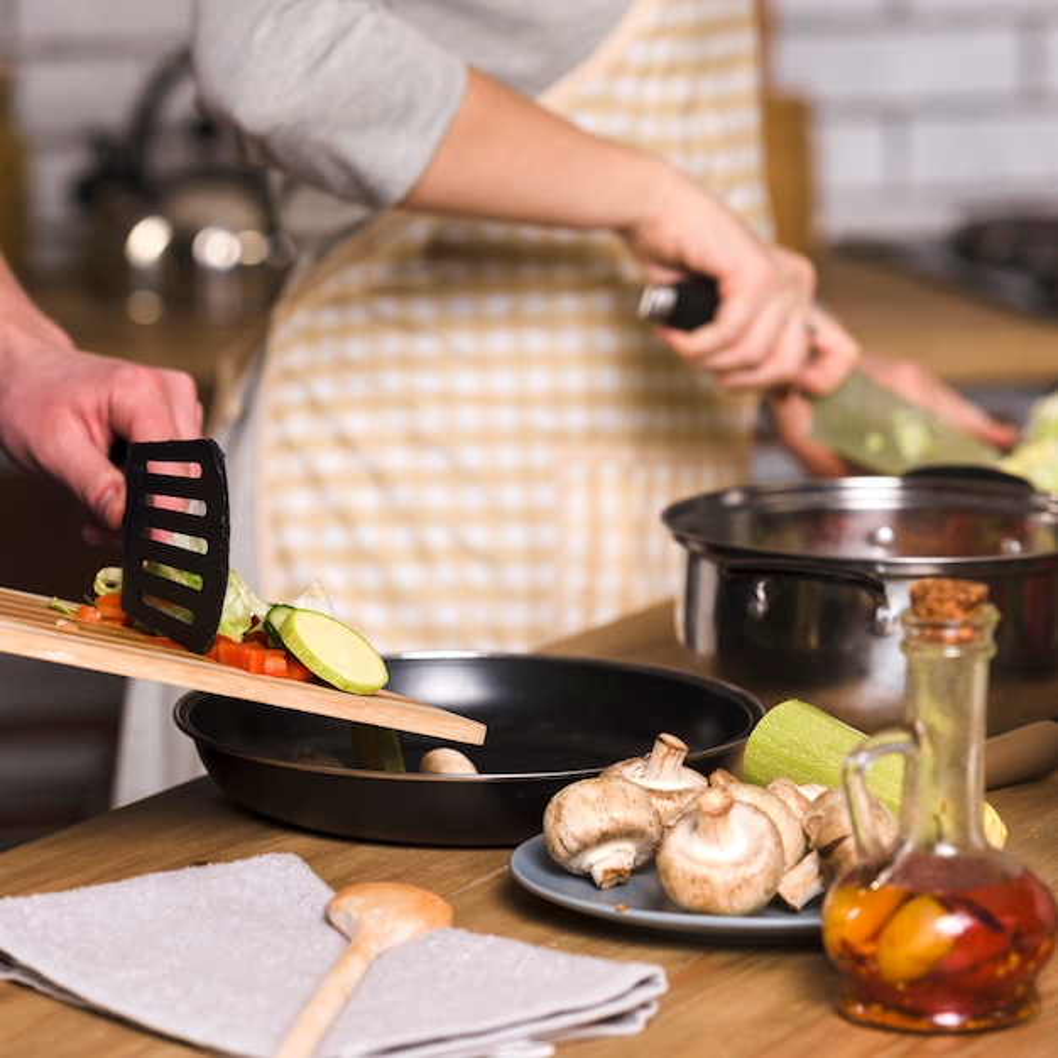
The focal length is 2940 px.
The bottle with infused oil, length end to end? Give it in m. Answer: 0.16 meters
How broad is the knife? Give it in m. Answer: 0.05 meters
Does the kettle fit in 0.15 meters of space side to side? (Y/N) Answer: N
